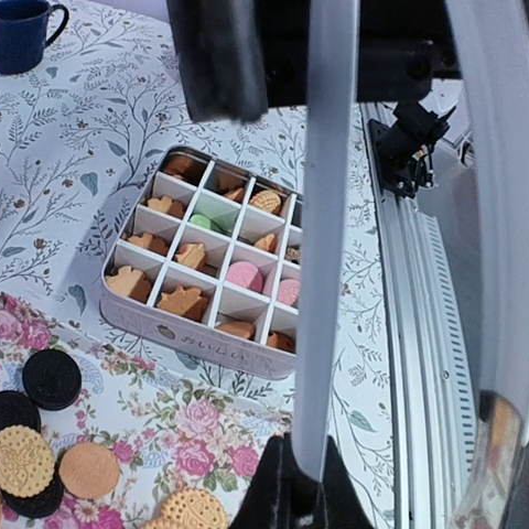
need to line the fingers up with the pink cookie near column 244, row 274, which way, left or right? Left
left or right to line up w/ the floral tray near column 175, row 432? Left
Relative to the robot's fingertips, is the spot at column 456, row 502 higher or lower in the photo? Lower
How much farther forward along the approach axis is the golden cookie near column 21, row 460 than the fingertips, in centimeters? 3.8 cm
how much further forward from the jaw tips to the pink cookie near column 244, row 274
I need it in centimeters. 22.5 cm
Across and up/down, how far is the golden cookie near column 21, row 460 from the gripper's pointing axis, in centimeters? Left 18.0 cm; down 10.5 cm
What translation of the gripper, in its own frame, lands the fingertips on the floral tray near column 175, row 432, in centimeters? Left 9.4 cm; down 14.2 cm; forward 11.1 cm
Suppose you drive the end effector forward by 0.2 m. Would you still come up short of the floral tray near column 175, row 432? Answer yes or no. No
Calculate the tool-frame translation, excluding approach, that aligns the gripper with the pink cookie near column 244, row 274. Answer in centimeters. Left 4.9 cm; down 6.5 cm
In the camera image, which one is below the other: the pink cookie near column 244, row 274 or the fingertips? The fingertips
